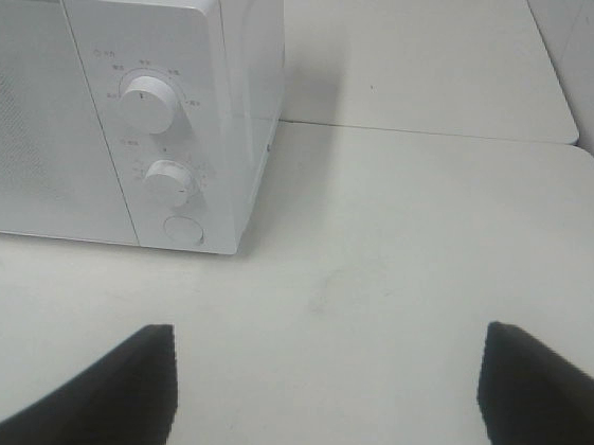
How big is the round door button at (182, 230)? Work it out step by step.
Real size ≈ 3.3 cm
Endpoints: (165, 230), (202, 230)
Size in the image = 202 - 165 = 37 px
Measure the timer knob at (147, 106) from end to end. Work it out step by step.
Real size ≈ 3.9 cm
Endpoints: (137, 128), (161, 80)
Size in the image = √((161 - 137)² + (128 - 80)²) = 54 px
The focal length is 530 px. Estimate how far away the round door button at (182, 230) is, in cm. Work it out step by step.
Depth = focal length × real size / size in the image = 530 × 3.3 / 37 = 47.3 cm
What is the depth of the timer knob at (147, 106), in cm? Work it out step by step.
Depth = focal length × real size / size in the image = 530 × 3.9 / 54 = 38.3 cm
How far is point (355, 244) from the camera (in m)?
0.53
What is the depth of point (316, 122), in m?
0.68
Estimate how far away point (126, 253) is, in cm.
51.3
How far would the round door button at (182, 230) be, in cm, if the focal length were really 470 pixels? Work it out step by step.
Depth = focal length × real size / size in the image = 470 × 3.3 / 37 = 41.9 cm
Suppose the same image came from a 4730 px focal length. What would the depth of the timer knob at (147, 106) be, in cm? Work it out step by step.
Depth = focal length × real size / size in the image = 4730 × 3.9 / 54 = 341.6 cm
